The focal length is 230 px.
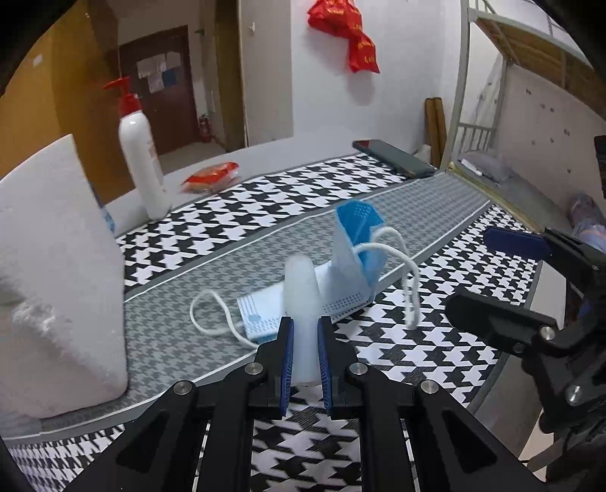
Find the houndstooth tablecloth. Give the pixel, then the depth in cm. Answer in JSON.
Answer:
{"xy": [436, 341], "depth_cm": 14.9}

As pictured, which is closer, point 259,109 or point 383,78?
point 383,78

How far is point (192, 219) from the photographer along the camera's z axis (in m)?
0.26

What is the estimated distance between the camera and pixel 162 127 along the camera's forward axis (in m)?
2.56

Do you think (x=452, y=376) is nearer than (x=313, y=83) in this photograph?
Yes

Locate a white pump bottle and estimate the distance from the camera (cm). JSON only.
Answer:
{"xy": [142, 163], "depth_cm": 20.7}

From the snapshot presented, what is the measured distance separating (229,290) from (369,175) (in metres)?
0.27

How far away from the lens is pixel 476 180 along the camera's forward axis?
100.1 cm

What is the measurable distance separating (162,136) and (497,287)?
391.1cm

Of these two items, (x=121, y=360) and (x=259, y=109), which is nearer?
(x=121, y=360)

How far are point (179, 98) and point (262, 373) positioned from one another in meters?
3.85

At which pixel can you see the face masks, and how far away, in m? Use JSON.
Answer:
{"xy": [330, 288], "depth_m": 0.158}

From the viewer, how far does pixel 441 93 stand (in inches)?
59.09

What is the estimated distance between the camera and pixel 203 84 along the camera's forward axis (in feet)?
7.98

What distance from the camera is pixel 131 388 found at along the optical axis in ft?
0.39

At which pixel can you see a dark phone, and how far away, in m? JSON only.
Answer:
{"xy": [394, 157], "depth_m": 0.362}

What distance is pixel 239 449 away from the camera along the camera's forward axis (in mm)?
44

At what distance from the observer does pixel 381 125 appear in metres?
1.47

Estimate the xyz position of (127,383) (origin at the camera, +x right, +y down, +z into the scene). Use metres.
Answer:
(-0.132, 0.089, 0.118)

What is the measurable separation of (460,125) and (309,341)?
4.719 ft

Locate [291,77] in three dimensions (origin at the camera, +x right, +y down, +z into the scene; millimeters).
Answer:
(-73, -1001, 955)

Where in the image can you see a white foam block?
(57, 273)
